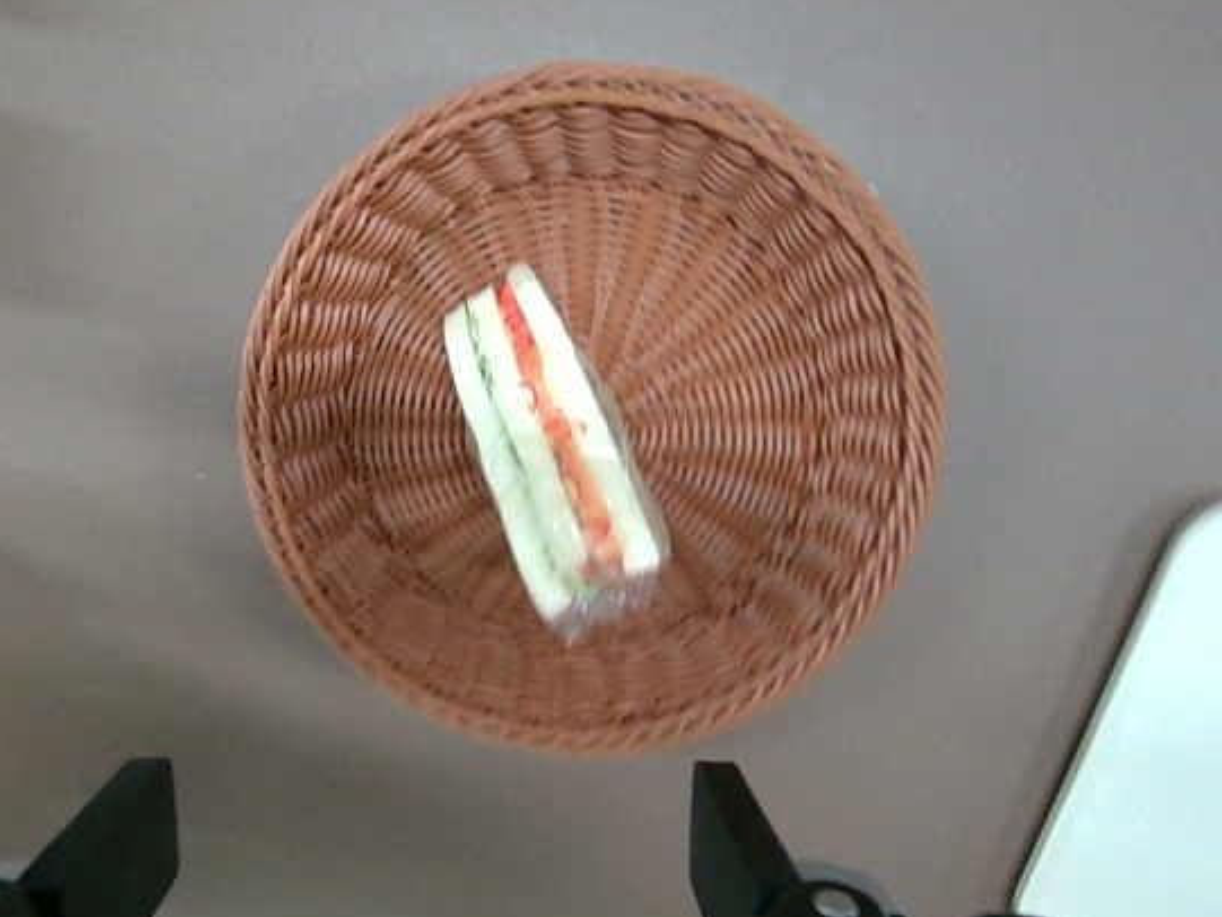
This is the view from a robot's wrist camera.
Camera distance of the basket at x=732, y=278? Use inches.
15.1
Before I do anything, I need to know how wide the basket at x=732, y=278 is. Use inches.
11.3
